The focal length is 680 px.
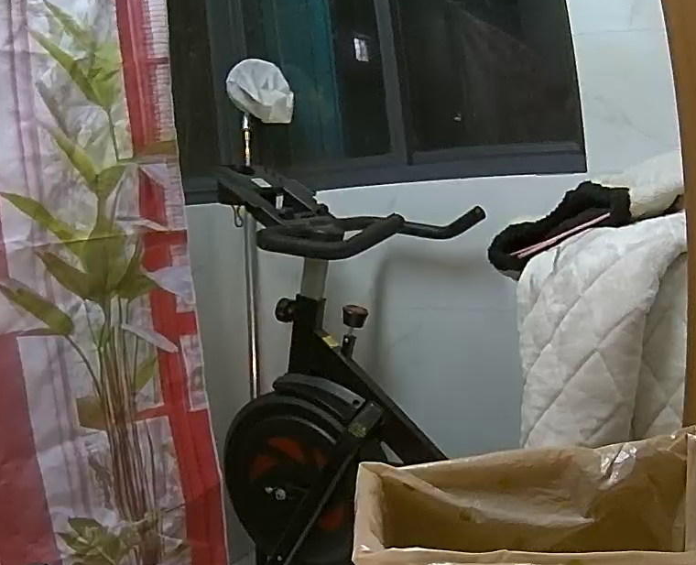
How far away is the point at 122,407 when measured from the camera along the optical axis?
121.6 centimetres

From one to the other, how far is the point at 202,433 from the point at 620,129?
115.3 centimetres

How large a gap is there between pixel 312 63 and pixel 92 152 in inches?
41.29

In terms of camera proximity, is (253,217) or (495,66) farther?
(495,66)

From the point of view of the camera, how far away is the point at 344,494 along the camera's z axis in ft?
5.16

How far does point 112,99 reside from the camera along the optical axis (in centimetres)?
122.3

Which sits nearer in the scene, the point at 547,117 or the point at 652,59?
the point at 652,59

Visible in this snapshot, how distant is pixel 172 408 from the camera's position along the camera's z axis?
1319 mm

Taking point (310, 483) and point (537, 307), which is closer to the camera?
point (537, 307)

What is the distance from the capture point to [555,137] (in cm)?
168.4

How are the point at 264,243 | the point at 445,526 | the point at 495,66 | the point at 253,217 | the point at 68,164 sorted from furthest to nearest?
1. the point at 495,66
2. the point at 253,217
3. the point at 264,243
4. the point at 68,164
5. the point at 445,526

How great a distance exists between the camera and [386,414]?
4.999 feet

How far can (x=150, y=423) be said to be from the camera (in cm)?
126.9

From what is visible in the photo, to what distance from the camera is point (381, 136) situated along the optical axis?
1.98 m

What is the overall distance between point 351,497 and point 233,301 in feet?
2.36

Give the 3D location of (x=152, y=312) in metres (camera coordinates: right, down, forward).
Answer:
(-0.370, 0.052, 1.289)

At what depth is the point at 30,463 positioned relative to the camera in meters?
1.04

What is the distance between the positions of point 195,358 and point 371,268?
652 millimetres

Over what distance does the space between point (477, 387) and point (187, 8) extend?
1.43 metres

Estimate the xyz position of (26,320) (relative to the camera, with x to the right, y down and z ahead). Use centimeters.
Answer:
(-52.5, 4.8, 105.6)

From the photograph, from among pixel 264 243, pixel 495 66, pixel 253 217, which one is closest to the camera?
pixel 264 243

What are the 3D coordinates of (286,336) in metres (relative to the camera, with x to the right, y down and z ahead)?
(-0.176, 0.153, 1.973)

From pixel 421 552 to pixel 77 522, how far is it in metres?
0.93
